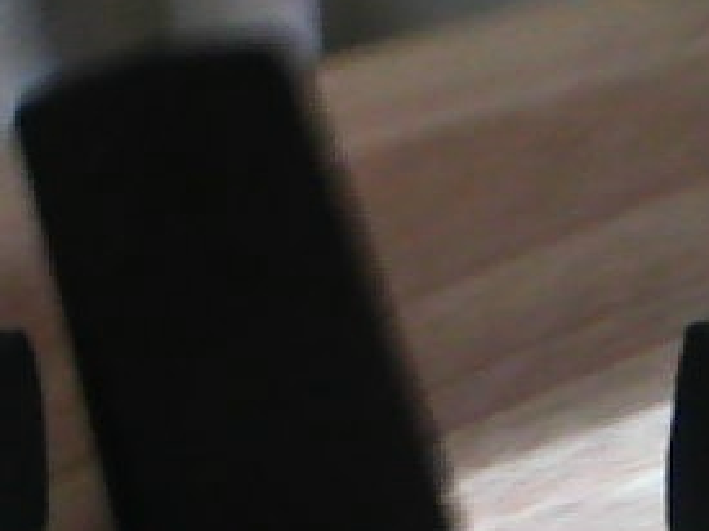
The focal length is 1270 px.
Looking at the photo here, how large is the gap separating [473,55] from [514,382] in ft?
0.34

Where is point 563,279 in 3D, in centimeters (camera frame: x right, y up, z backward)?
(4.5, -0.3, -27.5)

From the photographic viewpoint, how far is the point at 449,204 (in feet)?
0.96

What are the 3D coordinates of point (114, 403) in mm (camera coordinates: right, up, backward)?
(-35, -20, -192)

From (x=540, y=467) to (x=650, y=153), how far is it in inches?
3.73

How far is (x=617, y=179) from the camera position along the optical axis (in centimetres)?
29.5

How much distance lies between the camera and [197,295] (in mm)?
201

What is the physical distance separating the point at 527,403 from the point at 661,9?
13.4 cm

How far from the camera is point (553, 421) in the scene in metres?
0.25

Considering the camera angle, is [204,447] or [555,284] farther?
[555,284]

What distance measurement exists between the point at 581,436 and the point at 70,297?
0.335 ft

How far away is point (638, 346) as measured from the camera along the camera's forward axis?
25.6 centimetres

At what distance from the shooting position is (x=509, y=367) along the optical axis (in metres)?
0.26

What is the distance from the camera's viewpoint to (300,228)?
19.9cm

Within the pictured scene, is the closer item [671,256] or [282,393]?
[282,393]

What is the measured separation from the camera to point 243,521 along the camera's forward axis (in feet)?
0.62

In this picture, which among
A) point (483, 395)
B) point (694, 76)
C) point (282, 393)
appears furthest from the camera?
point (694, 76)

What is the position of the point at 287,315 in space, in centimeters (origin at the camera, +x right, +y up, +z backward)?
(-1.0, -0.8, -19.6)

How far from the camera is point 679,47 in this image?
32.4 cm

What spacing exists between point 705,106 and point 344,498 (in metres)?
0.17

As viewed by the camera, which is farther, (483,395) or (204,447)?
(483,395)

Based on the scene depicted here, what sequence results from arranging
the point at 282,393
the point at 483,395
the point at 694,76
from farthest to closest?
the point at 694,76, the point at 483,395, the point at 282,393

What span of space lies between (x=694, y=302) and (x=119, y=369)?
0.13 m
